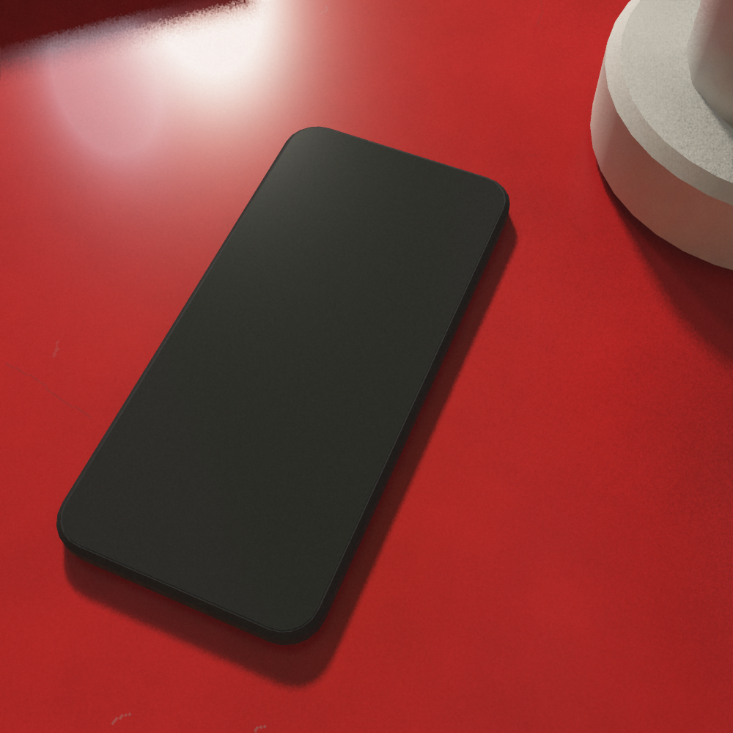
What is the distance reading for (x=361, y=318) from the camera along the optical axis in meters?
0.297

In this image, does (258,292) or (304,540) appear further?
(258,292)

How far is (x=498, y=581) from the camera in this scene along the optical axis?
265 mm

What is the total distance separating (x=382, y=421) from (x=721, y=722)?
0.114 meters

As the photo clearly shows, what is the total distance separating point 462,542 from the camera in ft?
0.889

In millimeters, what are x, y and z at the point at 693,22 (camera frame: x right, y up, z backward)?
(103, 109, -318)

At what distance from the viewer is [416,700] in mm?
251

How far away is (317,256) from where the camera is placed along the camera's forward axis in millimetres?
309

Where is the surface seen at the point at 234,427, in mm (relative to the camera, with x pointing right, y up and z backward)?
(-37, -17, -280)

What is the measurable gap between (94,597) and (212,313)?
88 millimetres

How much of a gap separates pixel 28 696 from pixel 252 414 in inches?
3.63

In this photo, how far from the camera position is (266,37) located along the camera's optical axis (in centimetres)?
36.9

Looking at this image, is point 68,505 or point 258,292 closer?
point 68,505

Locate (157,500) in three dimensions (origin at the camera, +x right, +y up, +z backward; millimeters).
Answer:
(-56, -36, -270)

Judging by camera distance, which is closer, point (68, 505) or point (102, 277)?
point (68, 505)

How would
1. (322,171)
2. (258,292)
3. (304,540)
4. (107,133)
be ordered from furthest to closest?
(107,133), (322,171), (258,292), (304,540)

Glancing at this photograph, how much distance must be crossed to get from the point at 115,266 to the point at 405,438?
111 mm

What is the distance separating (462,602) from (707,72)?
0.555ft

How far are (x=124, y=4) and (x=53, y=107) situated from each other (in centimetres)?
5.6

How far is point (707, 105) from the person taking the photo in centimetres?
30.1

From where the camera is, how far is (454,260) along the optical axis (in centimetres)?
30.7

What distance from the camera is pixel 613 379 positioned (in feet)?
0.967

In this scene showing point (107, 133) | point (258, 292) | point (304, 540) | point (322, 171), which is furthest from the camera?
point (107, 133)
